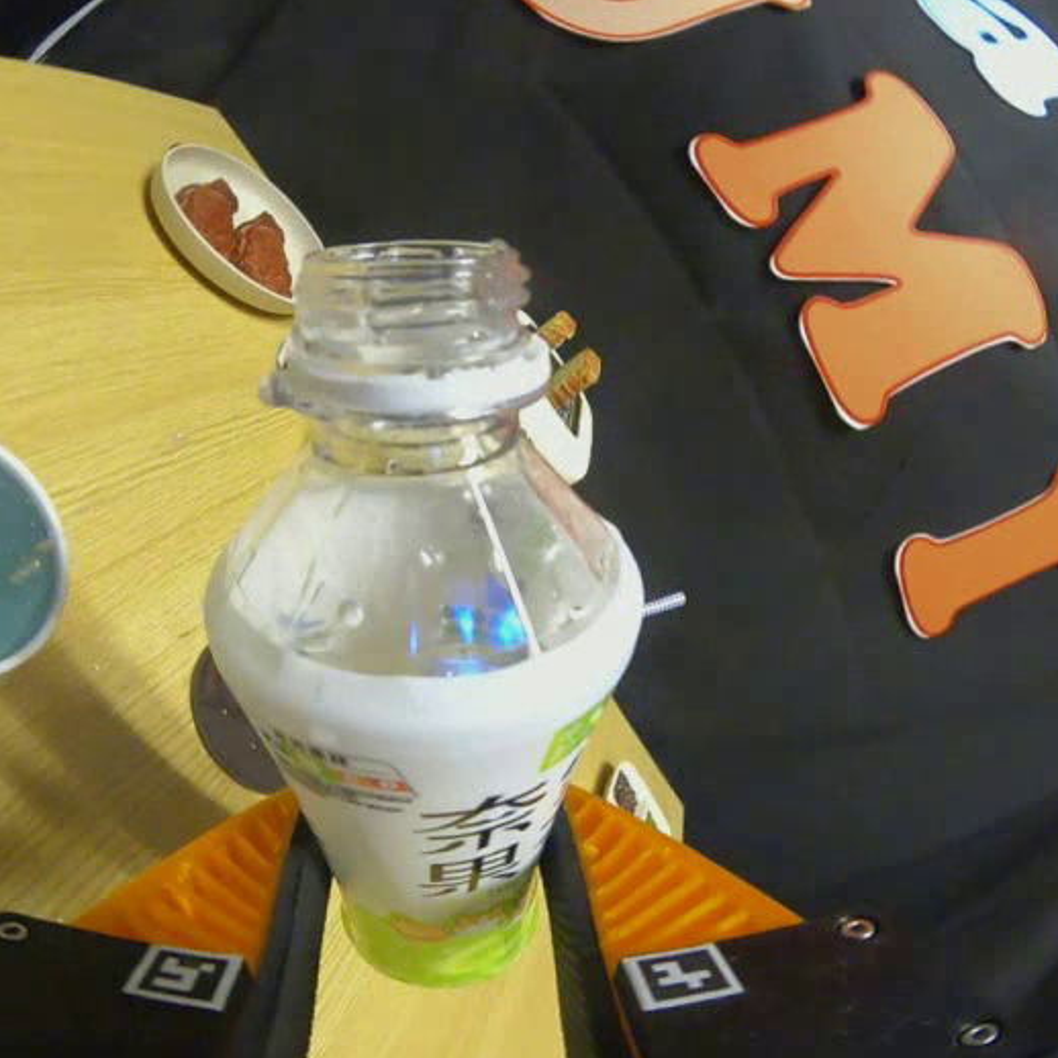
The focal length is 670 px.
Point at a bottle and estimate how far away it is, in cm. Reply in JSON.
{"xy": [427, 585], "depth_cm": 7.6}
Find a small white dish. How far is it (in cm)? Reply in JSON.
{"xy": [190, 166], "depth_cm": 53.7}
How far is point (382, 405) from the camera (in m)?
0.071
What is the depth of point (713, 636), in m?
0.697
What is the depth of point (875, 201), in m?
0.487
